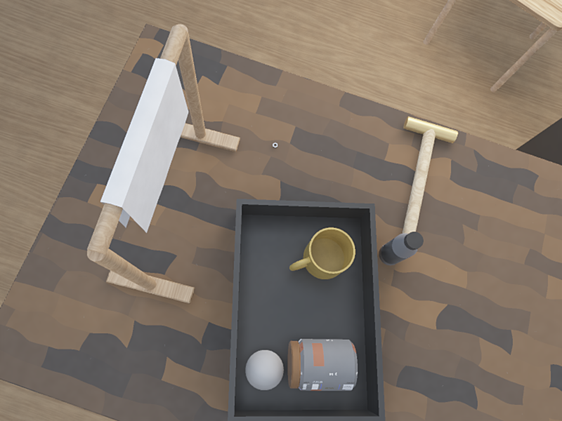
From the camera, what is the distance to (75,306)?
82.7 centimetres

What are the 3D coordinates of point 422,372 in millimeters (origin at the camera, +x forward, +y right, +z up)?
(846, 266, -305)

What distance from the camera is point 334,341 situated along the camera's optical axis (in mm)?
788

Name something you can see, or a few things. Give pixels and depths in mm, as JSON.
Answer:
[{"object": "bottle", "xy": [400, 248], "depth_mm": 796}, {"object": "jar", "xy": [322, 365], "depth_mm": 750}, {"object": "hammer", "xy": [423, 165], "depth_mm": 937}, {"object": "ball", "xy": [264, 370], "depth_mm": 759}]

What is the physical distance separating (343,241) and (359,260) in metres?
0.066

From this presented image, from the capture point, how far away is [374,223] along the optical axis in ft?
2.757

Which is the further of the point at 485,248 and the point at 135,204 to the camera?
the point at 485,248

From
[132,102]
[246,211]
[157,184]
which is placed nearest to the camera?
[157,184]

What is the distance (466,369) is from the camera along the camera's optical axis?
855mm

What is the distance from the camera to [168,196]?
2.950ft

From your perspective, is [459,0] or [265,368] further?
[459,0]

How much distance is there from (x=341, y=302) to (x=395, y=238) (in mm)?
164

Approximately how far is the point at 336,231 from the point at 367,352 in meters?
0.232

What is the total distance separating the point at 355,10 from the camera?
2.138m

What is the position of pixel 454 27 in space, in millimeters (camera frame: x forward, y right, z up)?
(2160, 830, 880)

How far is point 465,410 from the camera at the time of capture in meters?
0.834

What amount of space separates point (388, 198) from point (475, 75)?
1473mm

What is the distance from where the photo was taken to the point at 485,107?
205.2 centimetres
